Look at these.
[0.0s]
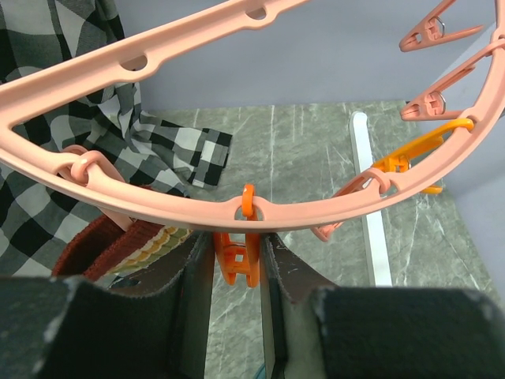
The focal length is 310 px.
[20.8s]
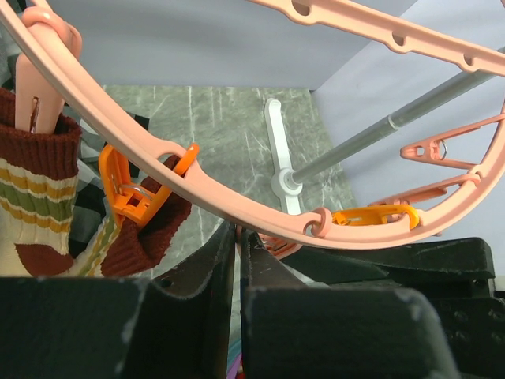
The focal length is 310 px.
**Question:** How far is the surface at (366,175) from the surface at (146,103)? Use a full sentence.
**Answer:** From the surface at (366,175) to the surface at (146,103) it is 19.8 inches.

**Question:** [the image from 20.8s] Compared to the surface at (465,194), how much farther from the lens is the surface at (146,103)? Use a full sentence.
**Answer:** The surface at (146,103) sits deeper in the scene than the surface at (465,194), by 13.3 inches.

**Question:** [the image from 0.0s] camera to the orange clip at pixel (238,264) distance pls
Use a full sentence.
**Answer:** The camera sees the orange clip at pixel (238,264) at a depth of 5.9 inches.

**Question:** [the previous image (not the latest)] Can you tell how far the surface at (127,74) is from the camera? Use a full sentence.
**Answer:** In camera coordinates, the surface at (127,74) has a depth of 4.9 inches.

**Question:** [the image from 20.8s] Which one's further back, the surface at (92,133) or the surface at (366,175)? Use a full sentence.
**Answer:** Of the surface at (92,133) and the surface at (366,175), the one farther from the camera is the surface at (366,175).

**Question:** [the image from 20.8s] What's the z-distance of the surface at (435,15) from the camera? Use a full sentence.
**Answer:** The surface at (435,15) lies at roughly 21.9 inches from the camera.

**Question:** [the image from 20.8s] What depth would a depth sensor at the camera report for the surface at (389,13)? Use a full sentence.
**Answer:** The range from the camera to the surface at (389,13) is 23.0 inches.

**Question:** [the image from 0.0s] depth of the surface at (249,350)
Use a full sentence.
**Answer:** Along the camera's viewing axis, the surface at (249,350) is 17.0 inches out.

